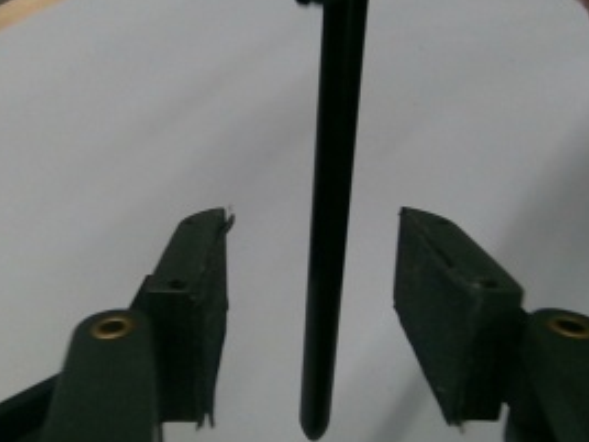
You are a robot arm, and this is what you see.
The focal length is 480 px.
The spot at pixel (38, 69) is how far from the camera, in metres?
approximately 0.326 metres
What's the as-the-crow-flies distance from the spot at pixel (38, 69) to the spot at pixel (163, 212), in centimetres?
approximately 18.0 centimetres
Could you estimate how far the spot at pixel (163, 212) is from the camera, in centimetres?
approximately 23.5 centimetres
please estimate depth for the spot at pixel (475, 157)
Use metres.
approximately 0.246 metres
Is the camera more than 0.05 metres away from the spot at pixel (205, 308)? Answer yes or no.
yes
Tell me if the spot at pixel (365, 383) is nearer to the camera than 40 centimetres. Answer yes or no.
yes
